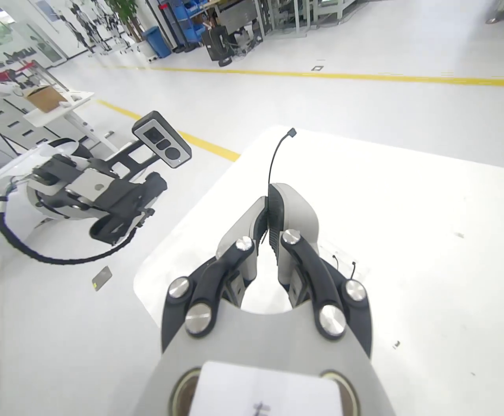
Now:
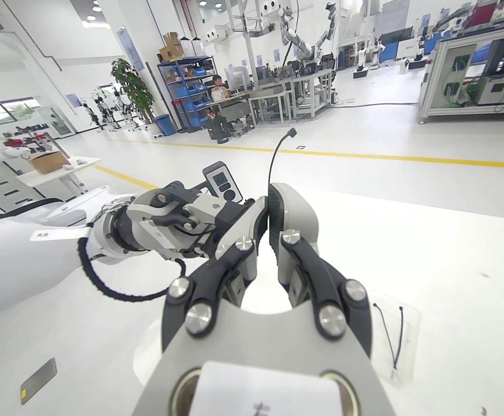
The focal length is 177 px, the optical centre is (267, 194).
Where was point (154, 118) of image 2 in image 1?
[144, 33]
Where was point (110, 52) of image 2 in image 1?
out of view
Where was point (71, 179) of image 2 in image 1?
[74, 118]
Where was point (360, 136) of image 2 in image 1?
[399, 47]
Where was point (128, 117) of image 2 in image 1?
[116, 34]
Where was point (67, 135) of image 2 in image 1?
[59, 62]
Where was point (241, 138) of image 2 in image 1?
[247, 56]
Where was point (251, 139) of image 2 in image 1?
[258, 58]
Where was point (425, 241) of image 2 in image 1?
[412, 196]
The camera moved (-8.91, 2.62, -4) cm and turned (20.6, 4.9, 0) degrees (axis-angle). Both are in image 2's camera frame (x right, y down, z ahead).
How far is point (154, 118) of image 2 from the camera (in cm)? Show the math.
In image 1: (144, 33)
Lens distortion: small
Without the rotation = (144, 33) rotated by (-20.6, -4.9, 0) degrees = (150, 118)
Shift in x = 150 - 154 = -4 px, too small to triangulate
Depth by eye ≈ 470.9 cm
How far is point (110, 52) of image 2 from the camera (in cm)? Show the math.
In image 1: out of view, so can't triangulate
Depth by eye ≈ 496.9 cm
